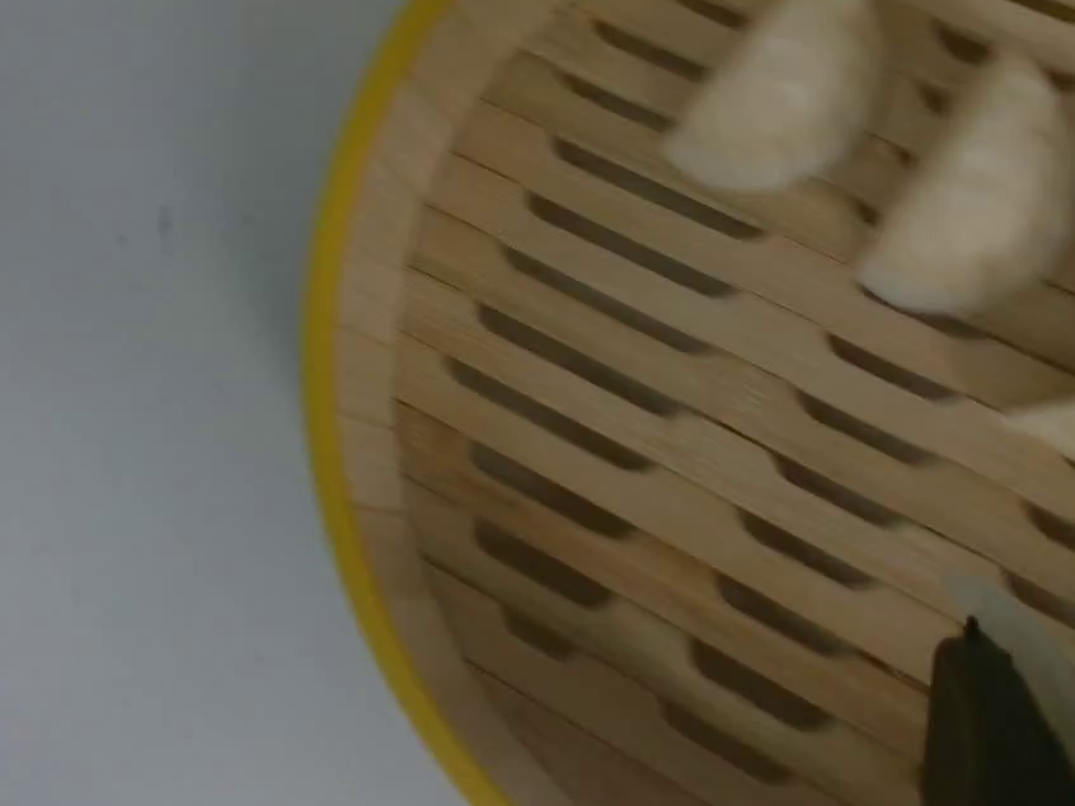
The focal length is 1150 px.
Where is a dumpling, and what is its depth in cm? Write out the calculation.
Location: (780, 113)
Opposite edges: (740, 45), (856, 138)
Apparent span = sqrt((856 - 740)**2 + (138 - 45)**2) = 149 px
Physical span ~ 3.0 cm
Depth = focal length * physical span / apparent span = 1150 * 3.0 / 149 = 23.2 cm
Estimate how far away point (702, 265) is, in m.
0.253
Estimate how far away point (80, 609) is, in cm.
31.4
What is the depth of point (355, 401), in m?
0.241
